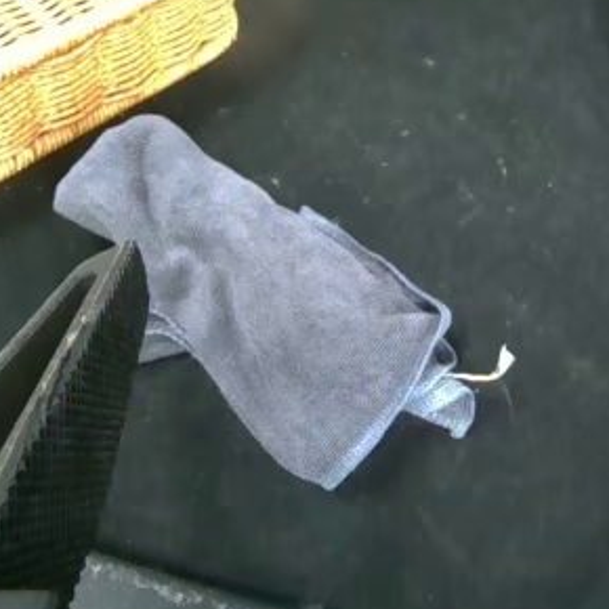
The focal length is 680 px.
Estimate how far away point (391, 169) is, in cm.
35.3
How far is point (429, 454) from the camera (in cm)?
29.3
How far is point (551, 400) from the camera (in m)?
0.31
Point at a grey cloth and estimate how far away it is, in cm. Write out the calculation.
Location: (309, 330)
Edge pixels: (72, 170), (398, 410)
Apparent size = √((398 - 72)² + (410 - 170)²) = 405 px
Actual size ≈ 15.9 cm
Distance from the camera = focal length · actual size / apparent size = 680 · 15.9 / 405 = 26.7 cm
